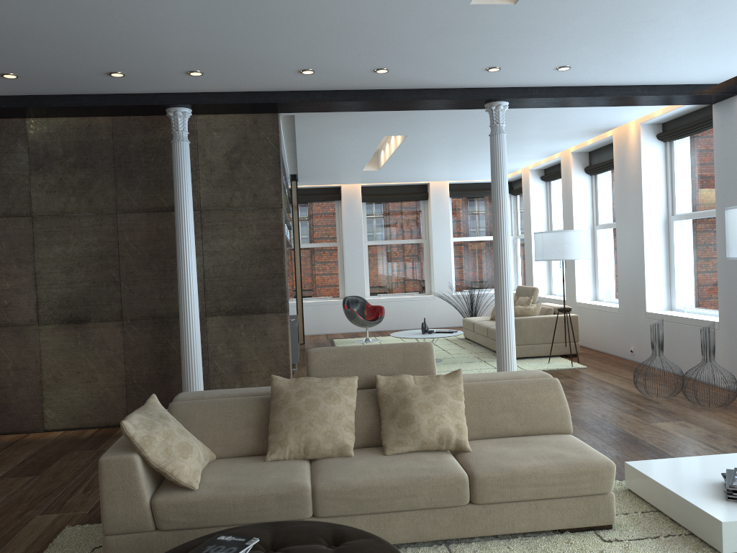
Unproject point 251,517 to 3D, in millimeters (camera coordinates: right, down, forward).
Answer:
(-565, 1163, 3082)

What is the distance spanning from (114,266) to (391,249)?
7.97 meters

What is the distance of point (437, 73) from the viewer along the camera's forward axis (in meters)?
5.34

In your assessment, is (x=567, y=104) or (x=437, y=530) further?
(x=567, y=104)

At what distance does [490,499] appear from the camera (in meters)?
3.20

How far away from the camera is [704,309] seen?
7228mm

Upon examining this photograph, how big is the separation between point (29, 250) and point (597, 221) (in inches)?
308

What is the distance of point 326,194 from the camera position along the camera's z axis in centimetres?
1313

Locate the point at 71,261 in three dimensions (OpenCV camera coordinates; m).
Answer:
(-2.75, -0.14, 5.92)

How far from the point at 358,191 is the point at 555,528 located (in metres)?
10.2

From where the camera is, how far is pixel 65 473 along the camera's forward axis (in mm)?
4682

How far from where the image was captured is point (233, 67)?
492 cm

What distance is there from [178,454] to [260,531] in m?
0.73

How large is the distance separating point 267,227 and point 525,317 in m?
4.21

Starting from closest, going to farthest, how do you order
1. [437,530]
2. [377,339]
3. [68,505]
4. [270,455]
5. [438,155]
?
[437,530]
[270,455]
[68,505]
[438,155]
[377,339]

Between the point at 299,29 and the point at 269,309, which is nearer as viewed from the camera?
the point at 299,29

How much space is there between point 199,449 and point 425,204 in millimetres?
10629

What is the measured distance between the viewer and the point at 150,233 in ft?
19.6

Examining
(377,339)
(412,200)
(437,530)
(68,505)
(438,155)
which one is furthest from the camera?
(412,200)

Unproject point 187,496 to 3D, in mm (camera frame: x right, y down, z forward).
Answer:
(-871, 1059, 3073)

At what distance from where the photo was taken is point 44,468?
15.8ft

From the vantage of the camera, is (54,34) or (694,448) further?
(694,448)

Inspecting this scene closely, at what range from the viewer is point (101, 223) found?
5938mm
